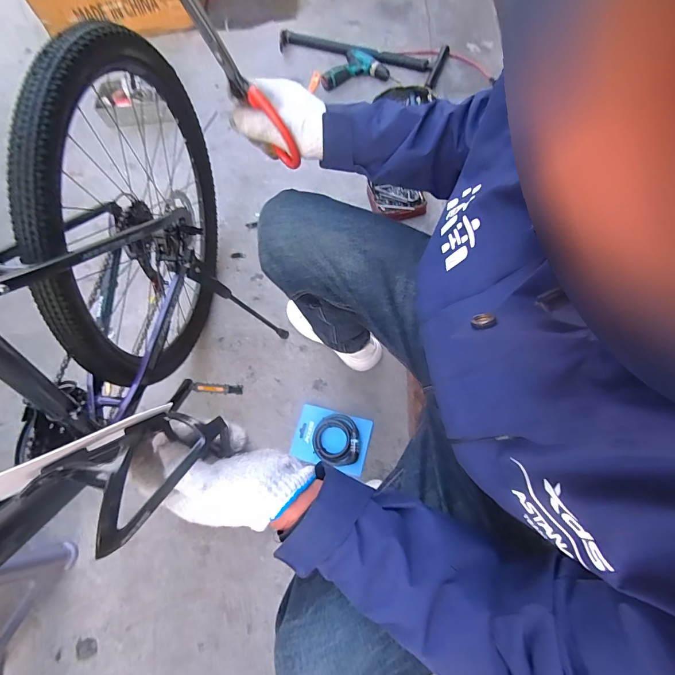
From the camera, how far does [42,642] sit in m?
0.75

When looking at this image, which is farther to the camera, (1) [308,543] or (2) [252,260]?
(2) [252,260]

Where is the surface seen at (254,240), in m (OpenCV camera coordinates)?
(-0.251, -0.295, 1.118)

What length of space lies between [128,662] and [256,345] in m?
0.71

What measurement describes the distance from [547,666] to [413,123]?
0.52m

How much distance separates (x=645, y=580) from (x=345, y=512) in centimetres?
20.0

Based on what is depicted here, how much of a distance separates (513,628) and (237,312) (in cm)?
91.7

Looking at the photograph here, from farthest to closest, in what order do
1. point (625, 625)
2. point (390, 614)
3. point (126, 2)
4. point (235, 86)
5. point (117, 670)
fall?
point (126, 2)
point (117, 670)
point (235, 86)
point (390, 614)
point (625, 625)

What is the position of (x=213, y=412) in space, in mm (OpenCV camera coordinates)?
(-305, 184, 906)

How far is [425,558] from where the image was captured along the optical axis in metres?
0.30

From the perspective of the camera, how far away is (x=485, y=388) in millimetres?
257

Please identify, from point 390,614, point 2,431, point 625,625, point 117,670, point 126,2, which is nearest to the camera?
point 625,625

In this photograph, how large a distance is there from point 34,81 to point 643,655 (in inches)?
29.75

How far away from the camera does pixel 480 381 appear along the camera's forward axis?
262 mm

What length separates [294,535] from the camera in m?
0.30

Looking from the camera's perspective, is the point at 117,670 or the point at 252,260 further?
the point at 252,260

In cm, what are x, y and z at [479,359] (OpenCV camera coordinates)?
(10.0, 1.5, 26.0)

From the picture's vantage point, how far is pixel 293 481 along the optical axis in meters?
0.32

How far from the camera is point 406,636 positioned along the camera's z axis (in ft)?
0.96

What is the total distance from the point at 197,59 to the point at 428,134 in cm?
141.9

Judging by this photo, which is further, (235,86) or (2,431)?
(2,431)

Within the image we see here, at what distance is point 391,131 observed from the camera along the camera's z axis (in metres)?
0.45

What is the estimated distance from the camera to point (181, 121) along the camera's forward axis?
2.673ft
